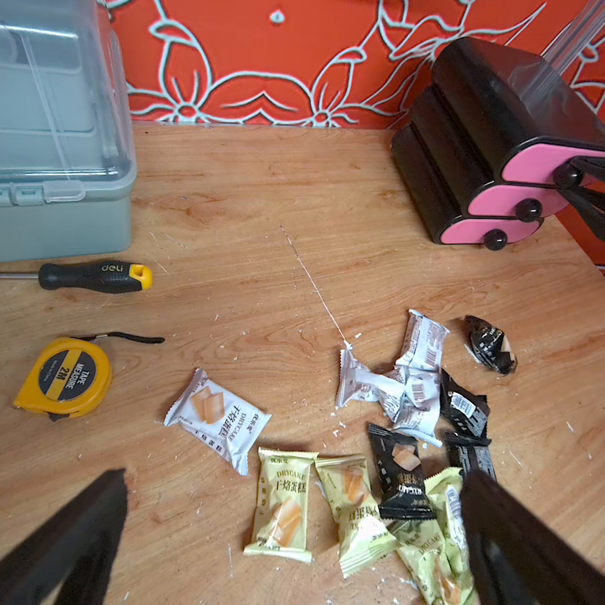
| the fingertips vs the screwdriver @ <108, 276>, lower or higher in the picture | lower |
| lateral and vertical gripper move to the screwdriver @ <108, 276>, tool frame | left: 6.9 in, down: 1.8 in |
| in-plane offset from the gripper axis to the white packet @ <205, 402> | left: 2.9 in, down: 5.2 in |
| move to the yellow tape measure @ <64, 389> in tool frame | left: 7.2 in, down: 4.0 in, forward: 5.9 in |
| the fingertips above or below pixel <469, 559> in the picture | above |
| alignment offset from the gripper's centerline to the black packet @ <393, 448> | right: 4.0 in, down: 7.4 in |
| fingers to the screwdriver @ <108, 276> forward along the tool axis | 9.3 in |
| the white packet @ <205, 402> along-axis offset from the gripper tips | 6.6 in |
